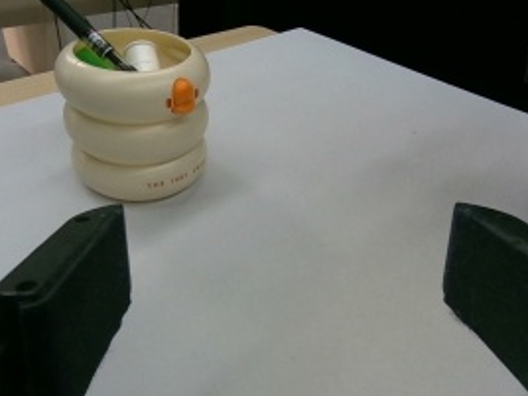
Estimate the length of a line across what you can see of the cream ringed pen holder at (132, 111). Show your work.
Physical span ≈ 12.9 cm
Edge pixels: (132, 28), (132, 199)
Span in the image = 199 - 28 = 171 px
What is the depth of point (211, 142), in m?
0.393
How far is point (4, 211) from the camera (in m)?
0.295
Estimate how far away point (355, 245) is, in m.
0.306
